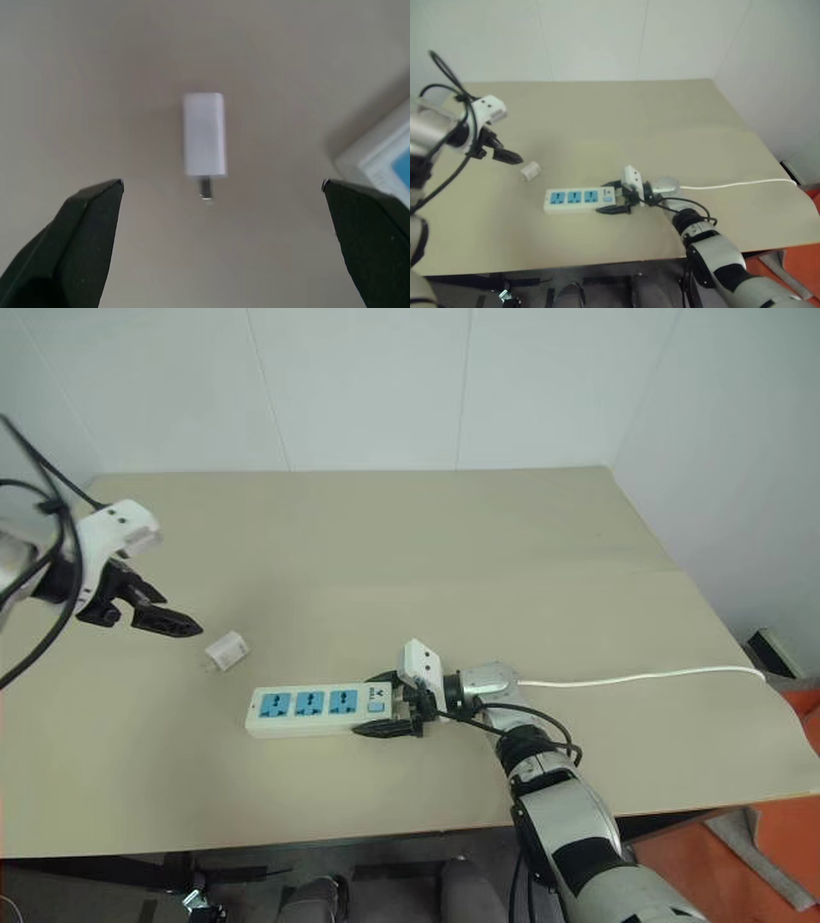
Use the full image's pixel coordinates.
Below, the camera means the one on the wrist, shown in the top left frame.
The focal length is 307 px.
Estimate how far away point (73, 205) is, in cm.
7.5
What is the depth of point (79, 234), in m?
0.07
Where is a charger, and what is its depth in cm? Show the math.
Pixel: (204, 134)
Opposite edges: (203, 92), (205, 199)
Apparent span = √((205 − 203)² + (199 − 92)²) = 107 px
Physical span ≈ 6.8 cm
Depth = focal length × physical span ÷ apparent span = 307 × 6.8 ÷ 107 = 19.5 cm
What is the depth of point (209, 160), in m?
0.18
